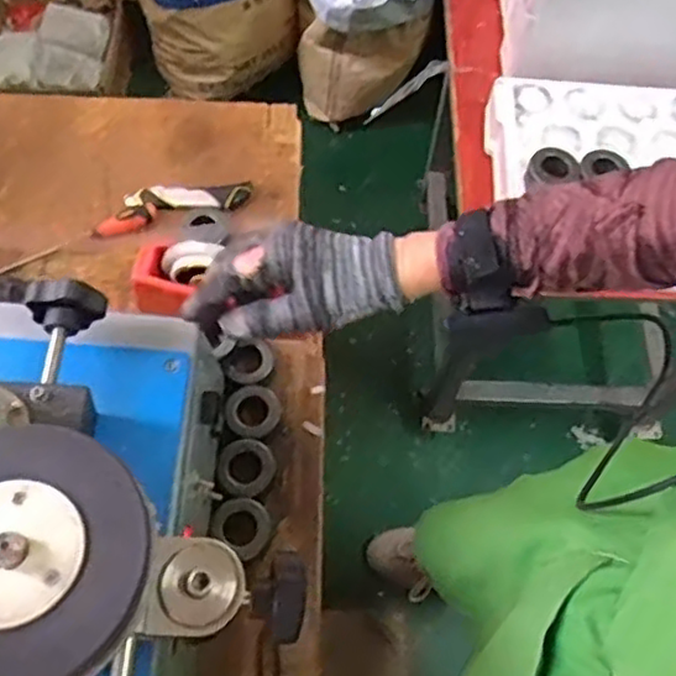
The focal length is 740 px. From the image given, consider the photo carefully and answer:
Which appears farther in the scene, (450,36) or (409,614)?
(409,614)

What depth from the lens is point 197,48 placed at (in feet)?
5.508

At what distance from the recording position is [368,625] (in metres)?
1.330

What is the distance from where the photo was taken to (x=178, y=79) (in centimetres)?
176.9

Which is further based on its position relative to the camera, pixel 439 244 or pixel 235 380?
pixel 235 380

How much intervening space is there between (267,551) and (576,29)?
30.00 inches

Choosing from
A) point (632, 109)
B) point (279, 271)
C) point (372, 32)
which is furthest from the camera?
point (372, 32)

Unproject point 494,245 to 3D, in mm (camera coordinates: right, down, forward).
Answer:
(97, -58, 450)

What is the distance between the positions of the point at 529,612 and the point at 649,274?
0.280 metres

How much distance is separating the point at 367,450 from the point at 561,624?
38.38 inches

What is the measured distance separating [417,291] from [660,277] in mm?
149

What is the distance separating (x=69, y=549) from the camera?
15.75 inches

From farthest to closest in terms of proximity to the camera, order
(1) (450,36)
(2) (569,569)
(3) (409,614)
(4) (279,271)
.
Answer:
(3) (409,614) → (1) (450,36) → (2) (569,569) → (4) (279,271)

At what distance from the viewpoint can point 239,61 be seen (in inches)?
68.15

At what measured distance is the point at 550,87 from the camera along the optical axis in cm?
96.0

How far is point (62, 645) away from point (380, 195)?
1.652 m

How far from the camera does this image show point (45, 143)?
3.280 feet

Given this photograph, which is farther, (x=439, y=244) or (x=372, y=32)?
(x=372, y=32)

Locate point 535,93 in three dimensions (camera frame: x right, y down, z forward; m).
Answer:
(0.266, -0.330, 0.960)

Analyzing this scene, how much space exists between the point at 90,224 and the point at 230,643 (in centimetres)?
53.0

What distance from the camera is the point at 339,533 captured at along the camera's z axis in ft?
4.646

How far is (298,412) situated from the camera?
0.871 meters

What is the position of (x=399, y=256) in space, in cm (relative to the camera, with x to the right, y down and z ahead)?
(4.0, -5.3, 47.2)
